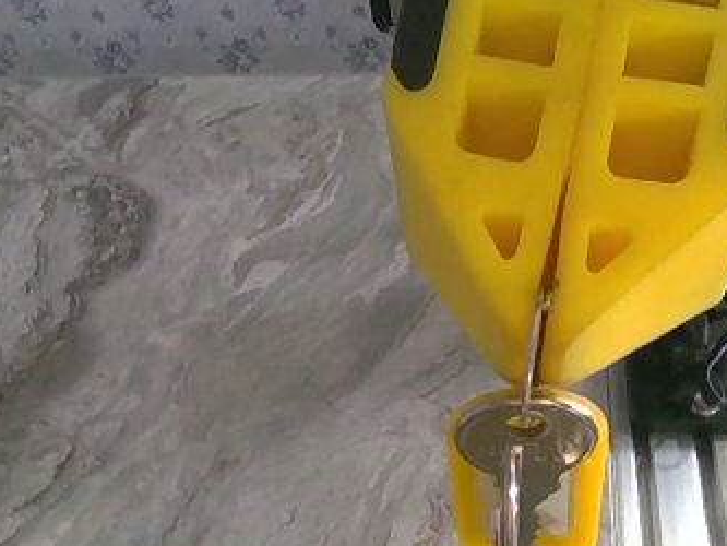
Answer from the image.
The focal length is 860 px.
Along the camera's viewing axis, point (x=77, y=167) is 0.638 m out.
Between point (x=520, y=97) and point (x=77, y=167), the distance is 0.577 m.
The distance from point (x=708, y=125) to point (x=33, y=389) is 0.451 m.
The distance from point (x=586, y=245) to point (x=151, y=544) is 0.352 m.
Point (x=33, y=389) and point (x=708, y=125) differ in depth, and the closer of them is point (x=708, y=125).
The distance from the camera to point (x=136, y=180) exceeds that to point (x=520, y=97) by 0.511 m.
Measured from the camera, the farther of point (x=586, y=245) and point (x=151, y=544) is point (x=151, y=544).
